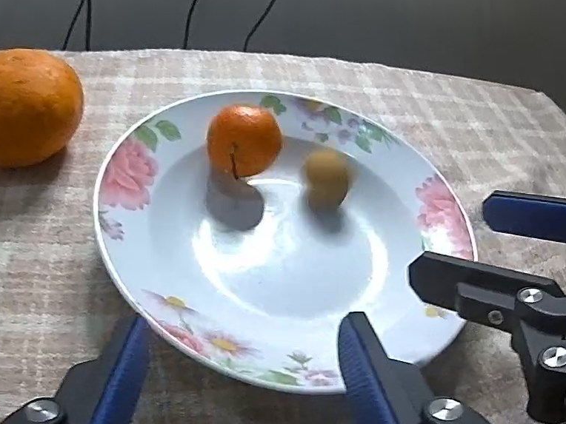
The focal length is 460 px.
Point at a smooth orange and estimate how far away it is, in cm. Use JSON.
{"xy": [242, 132], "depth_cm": 21.3}
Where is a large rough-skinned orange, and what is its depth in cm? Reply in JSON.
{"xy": [20, 106], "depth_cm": 19.8}
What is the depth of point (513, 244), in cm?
24.8
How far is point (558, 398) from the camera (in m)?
0.080
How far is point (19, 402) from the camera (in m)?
0.143
